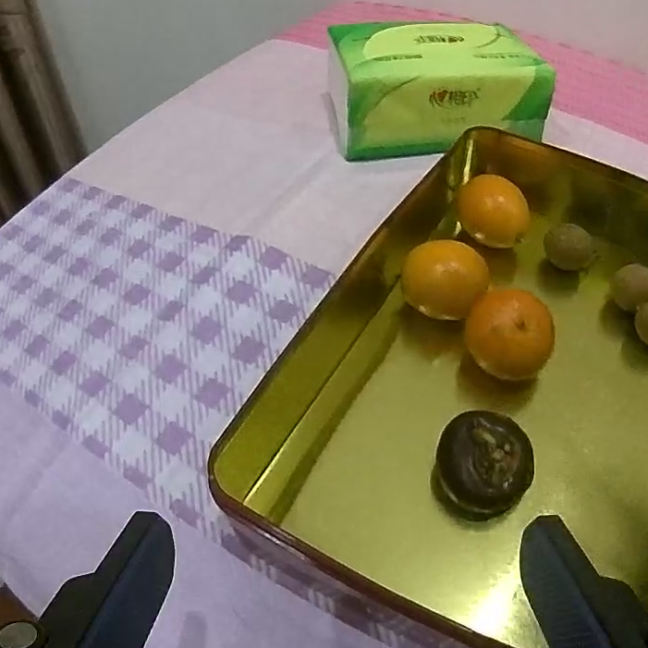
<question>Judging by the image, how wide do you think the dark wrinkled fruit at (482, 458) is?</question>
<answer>Maybe 4 centimeters.</answer>
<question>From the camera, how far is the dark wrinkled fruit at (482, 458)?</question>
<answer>About 20 centimeters.</answer>
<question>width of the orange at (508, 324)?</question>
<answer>Something like 4 centimeters.</answer>
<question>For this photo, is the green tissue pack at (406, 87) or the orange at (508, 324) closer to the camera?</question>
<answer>The orange is in front.</answer>
